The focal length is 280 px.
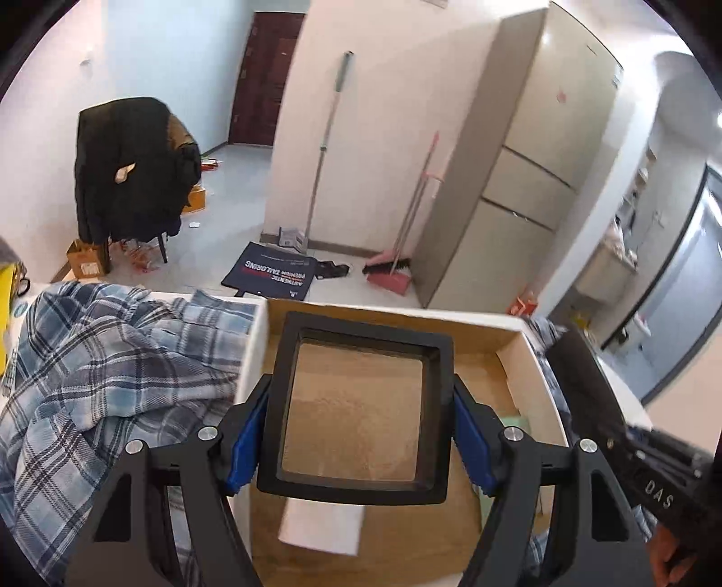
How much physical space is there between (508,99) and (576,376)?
46.85 inches

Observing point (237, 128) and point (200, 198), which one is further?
point (237, 128)

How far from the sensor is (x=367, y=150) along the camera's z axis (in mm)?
1272

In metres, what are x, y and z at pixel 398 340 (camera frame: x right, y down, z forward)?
(0.014, 0.014, 0.104)

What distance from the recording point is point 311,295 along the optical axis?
1362 millimetres

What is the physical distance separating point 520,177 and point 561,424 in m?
1.110

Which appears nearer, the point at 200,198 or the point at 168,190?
the point at 168,190

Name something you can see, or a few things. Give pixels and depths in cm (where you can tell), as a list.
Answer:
- black square tray (289, 407): 9.3 cm
- white card (323, 526): 10.7 cm
- open cardboard box (519, 352): 23.4 cm
- black coat (131, 167)

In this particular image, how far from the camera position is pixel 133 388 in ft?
0.459

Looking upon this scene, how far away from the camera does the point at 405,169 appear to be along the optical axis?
1348 millimetres

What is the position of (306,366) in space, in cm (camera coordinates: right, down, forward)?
(-2.1, 2.4, 10.3)

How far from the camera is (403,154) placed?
4.243ft

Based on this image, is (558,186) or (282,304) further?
(558,186)

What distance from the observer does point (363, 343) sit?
4.24 inches

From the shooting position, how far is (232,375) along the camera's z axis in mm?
178

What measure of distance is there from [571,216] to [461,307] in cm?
89.9

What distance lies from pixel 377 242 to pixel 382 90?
89.2 cm

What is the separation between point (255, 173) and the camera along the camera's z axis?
2469mm
